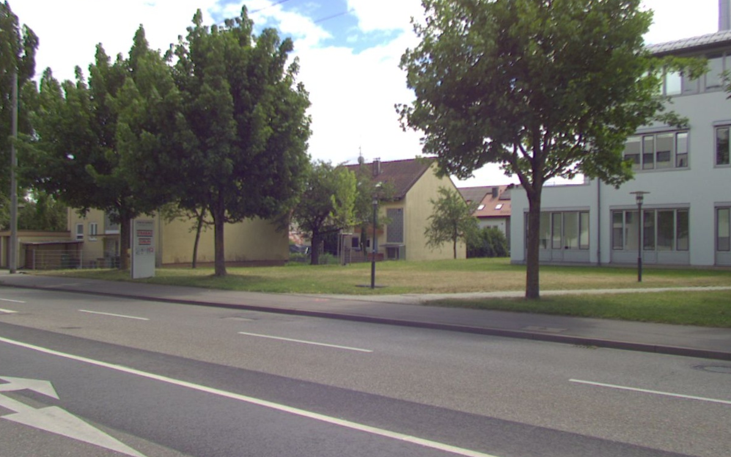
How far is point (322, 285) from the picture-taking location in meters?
20.5

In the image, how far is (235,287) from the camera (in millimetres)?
20115

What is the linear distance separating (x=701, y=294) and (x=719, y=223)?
16883mm

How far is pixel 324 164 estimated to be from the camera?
1662 inches

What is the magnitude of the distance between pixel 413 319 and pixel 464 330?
1.22 m

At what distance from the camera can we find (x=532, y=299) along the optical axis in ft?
51.0

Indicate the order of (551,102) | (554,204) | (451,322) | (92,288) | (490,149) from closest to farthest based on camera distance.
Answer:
(451,322) → (551,102) → (490,149) → (92,288) → (554,204)

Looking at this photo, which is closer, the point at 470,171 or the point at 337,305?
the point at 337,305

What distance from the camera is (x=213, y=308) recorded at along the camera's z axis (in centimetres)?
1601

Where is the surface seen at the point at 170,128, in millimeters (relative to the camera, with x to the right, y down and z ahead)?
(-6817, -3395, 21054)

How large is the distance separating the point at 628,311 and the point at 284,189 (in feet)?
46.1

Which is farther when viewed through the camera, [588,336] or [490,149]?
[490,149]

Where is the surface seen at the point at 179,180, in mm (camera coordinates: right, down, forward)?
(-6689, -1667, 21635)

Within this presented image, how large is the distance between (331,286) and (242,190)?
5.09 m

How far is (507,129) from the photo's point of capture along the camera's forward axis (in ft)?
46.1

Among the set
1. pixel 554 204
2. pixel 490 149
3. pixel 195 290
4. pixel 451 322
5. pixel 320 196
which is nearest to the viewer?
pixel 451 322

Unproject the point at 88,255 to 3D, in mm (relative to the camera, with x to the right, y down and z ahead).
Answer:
(-19297, 1818, 41532)

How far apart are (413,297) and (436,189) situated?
1815 inches

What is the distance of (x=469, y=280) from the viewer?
21.7m

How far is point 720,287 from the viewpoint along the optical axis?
1757 cm

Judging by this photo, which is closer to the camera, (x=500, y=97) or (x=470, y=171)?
(x=500, y=97)

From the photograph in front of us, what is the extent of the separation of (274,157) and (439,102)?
29.8 ft

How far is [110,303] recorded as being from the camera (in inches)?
674
